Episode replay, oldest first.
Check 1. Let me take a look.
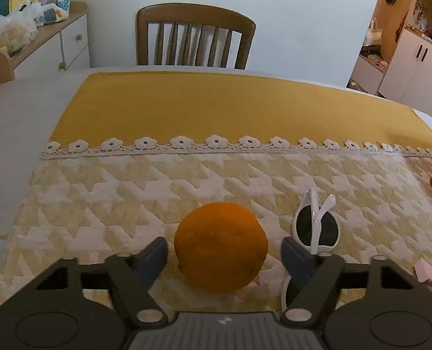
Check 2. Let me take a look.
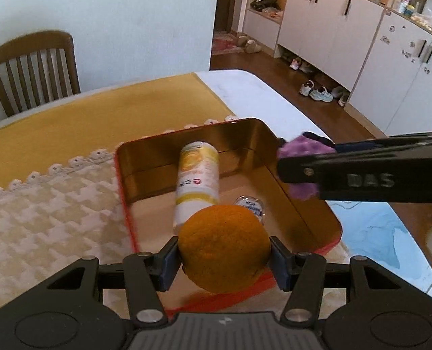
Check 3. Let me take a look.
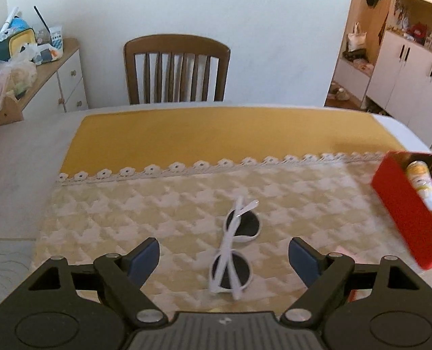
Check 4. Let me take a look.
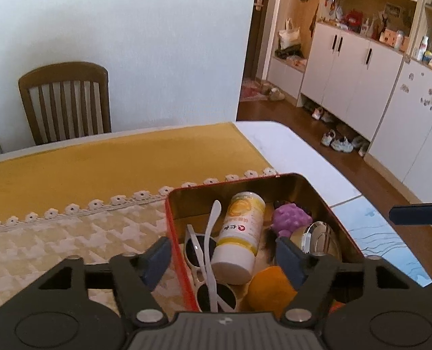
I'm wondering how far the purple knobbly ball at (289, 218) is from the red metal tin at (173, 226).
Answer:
13.4 centimetres.
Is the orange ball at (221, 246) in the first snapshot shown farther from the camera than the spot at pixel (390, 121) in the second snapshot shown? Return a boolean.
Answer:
False
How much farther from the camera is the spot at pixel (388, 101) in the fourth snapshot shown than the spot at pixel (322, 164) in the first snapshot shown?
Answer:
130.9 centimetres.
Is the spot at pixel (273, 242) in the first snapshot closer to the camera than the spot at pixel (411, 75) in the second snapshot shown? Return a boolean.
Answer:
True
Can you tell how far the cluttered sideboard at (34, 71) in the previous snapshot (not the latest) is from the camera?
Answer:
54.9 centimetres.
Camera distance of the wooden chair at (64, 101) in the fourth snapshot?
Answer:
91.8 centimetres.
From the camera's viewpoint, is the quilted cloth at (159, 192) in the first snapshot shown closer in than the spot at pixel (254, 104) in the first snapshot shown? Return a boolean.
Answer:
True
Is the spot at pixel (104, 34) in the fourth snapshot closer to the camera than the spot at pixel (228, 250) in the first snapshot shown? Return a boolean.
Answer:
False
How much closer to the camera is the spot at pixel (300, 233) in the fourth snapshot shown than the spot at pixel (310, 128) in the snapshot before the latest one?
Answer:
21.9 centimetres.
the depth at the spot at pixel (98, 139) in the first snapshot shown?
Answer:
23.7 centimetres.
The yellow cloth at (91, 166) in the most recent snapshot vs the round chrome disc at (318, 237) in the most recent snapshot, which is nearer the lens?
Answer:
The round chrome disc.
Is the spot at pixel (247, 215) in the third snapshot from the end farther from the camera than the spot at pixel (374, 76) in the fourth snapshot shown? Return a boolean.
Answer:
False
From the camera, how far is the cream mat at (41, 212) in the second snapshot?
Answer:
25.9 centimetres.
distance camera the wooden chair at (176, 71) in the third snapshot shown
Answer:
105.2 centimetres.
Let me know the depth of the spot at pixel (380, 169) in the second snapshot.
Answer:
8.9 centimetres.
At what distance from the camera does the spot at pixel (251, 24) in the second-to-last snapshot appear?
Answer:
99.5 centimetres.
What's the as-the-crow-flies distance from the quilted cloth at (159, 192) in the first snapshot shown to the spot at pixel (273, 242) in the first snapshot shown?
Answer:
9.8 centimetres.
